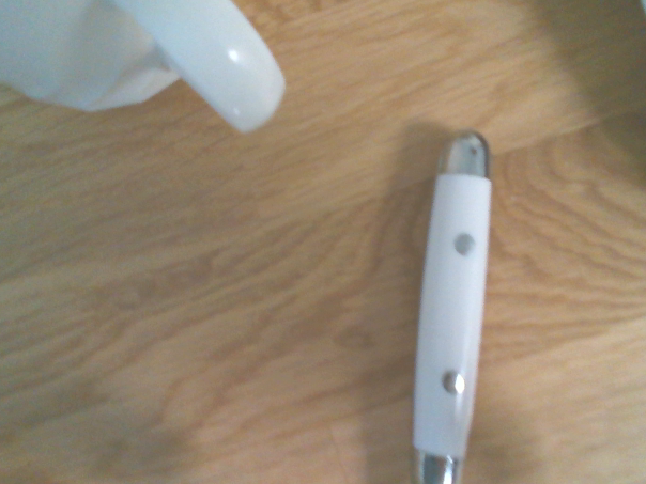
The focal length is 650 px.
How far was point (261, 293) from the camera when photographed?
0.568ft

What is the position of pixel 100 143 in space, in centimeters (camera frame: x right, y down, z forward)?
(-6.0, -2.7, 17.4)

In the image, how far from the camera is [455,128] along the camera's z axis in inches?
6.94

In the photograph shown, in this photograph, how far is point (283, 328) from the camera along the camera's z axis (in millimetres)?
173

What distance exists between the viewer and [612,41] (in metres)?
0.178

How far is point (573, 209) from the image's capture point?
0.176 metres

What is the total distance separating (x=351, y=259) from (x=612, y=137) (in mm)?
78

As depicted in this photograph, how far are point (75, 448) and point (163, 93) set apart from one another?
0.317 feet

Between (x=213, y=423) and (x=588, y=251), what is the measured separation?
10.9cm

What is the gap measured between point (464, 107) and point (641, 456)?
0.338 feet

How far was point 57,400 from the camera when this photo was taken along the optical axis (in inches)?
6.75

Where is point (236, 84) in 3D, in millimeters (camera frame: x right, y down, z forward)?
(-13, -24, 99)

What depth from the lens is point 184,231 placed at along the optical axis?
174 mm

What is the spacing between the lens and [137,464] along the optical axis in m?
0.171

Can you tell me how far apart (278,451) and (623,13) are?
0.151 m

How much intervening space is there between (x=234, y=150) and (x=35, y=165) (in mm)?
53

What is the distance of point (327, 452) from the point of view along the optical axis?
0.562ft

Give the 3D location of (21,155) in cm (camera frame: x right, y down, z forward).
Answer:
(-8.1, -2.3, 17.4)
